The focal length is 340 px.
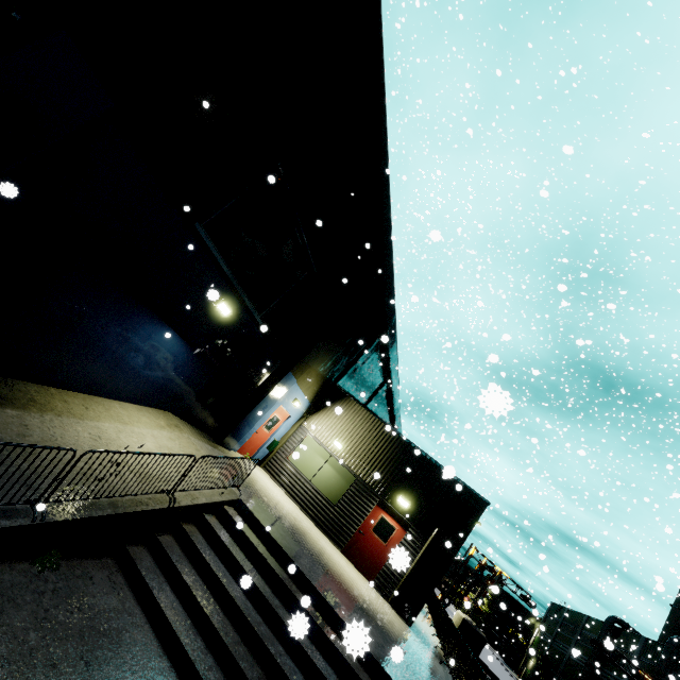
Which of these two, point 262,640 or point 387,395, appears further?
point 387,395

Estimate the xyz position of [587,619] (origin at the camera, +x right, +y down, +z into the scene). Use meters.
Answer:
(40.21, 45.57, 55.34)

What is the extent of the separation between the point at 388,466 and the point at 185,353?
952 centimetres

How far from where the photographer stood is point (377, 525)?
13430mm

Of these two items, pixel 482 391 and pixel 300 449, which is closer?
pixel 482 391

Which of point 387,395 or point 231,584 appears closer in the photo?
point 231,584

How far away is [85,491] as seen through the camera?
4.80m

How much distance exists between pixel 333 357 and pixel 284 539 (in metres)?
8.21

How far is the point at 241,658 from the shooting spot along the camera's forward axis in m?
5.21

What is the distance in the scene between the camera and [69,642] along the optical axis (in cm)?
393

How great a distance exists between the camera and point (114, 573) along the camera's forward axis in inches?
211

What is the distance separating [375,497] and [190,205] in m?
12.3

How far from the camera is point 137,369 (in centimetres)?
833

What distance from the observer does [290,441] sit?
15641 mm

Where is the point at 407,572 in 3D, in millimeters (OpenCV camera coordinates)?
(2434, 8375, 12266)

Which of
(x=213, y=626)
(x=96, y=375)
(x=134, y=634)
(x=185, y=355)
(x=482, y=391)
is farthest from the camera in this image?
(x=185, y=355)

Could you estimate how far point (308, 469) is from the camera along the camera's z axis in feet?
49.2

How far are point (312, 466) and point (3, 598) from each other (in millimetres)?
11853

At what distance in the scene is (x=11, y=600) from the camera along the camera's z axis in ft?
12.5

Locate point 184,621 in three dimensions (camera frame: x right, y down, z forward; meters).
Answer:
(-2.43, 4.39, 5.31)

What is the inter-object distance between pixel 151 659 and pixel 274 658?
6.14 feet

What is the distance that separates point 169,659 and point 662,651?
57.3m

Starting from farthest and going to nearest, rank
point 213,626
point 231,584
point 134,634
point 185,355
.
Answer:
1. point 185,355
2. point 231,584
3. point 213,626
4. point 134,634
